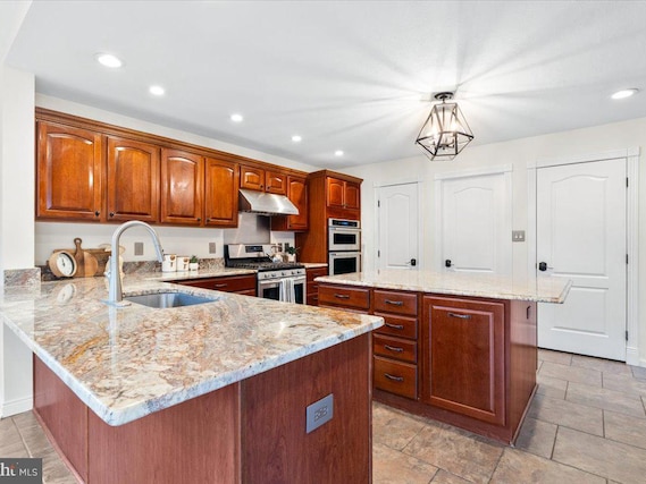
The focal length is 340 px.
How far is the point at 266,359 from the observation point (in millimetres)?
797

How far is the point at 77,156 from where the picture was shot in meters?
2.71

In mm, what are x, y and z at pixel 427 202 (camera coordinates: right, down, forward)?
(1408, -537, 4537)

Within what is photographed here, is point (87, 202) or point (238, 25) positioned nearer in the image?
point (238, 25)

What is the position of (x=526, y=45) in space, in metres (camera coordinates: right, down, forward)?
(1.23, -1.18, 2.02)

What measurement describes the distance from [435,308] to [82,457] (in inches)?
77.5

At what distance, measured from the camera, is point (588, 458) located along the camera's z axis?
5.94ft

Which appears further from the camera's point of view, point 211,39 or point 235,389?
point 211,39

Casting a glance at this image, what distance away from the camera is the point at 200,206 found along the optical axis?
3543 mm

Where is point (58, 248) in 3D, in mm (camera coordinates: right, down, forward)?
(-2203, 55, 2850)

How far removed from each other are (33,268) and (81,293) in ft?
2.57

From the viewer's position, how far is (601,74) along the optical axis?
2.39m

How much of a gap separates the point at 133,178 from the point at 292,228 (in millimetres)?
2015

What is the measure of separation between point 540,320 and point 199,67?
162 inches

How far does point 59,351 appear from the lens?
34.9 inches

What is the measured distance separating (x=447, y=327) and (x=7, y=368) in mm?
2952

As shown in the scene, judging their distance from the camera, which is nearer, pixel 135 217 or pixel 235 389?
pixel 235 389

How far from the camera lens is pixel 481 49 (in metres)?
2.06

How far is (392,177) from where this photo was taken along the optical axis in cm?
489

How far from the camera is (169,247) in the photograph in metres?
3.61

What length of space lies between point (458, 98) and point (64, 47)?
2779 mm

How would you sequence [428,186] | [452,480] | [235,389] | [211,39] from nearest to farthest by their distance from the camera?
[235,389] < [452,480] < [211,39] < [428,186]

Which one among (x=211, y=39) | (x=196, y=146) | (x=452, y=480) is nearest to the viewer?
(x=452, y=480)
